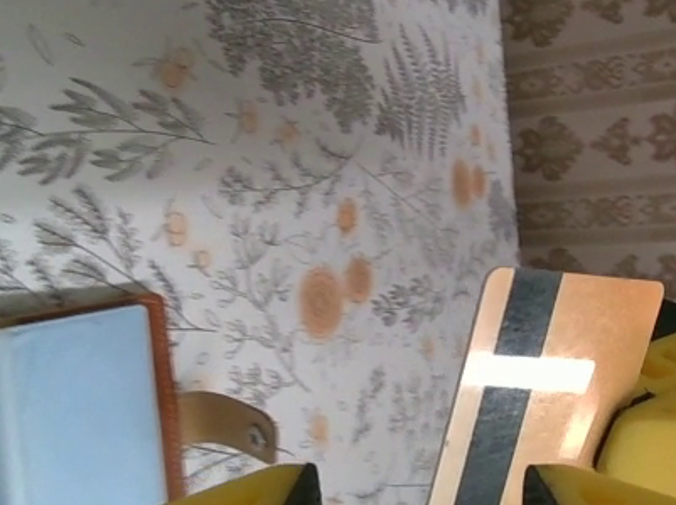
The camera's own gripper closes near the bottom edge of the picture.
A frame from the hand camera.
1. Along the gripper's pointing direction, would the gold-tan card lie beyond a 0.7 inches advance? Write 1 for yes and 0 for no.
1
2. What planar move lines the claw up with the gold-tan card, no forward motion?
Right by 1.0 inches; up by 0.1 inches
